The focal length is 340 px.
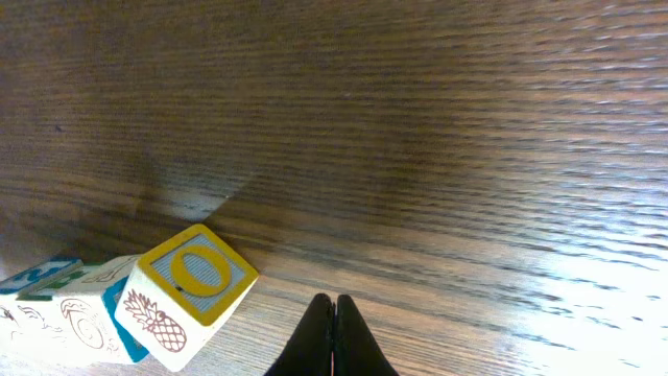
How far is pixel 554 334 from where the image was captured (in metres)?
0.09

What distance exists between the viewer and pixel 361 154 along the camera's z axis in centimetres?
9.7

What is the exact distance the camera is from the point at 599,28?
70mm

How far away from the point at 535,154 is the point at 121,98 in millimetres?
136

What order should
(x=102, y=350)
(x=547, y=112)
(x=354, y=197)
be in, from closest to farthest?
(x=547, y=112) → (x=354, y=197) → (x=102, y=350)

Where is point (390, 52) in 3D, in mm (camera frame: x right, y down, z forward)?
(15, -34, 86)

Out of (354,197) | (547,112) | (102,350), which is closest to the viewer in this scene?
(547,112)

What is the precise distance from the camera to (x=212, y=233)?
12.6 centimetres

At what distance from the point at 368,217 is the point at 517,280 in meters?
0.04

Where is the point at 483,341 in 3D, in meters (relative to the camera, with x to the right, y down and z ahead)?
(0.046, 0.046, 0.100)

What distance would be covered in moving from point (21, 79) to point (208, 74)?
9.8cm

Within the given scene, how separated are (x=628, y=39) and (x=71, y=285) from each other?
0.19m

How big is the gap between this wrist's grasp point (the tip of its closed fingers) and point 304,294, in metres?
0.03

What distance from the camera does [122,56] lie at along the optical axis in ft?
0.39

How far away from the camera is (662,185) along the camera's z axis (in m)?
0.07

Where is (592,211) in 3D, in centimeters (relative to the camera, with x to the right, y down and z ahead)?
(6.2, 0.6, 8.0)

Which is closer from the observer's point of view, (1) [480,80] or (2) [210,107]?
(1) [480,80]

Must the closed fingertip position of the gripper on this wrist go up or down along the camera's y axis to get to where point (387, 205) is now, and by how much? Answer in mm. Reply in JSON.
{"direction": "up", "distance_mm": 29}

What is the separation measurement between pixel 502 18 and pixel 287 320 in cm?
11.6

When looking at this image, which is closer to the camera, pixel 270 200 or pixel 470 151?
pixel 470 151

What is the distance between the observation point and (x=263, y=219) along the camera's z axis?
11.7cm

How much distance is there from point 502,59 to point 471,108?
0.041 ft

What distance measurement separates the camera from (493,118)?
0.08 m

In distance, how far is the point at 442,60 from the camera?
82 millimetres

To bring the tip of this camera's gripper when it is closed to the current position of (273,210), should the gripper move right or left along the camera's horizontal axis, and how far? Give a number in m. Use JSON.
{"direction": "left", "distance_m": 0.019}

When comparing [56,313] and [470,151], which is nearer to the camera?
[470,151]

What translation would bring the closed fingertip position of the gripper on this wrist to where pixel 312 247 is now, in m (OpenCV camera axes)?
(-0.006, -0.015, 0.018)
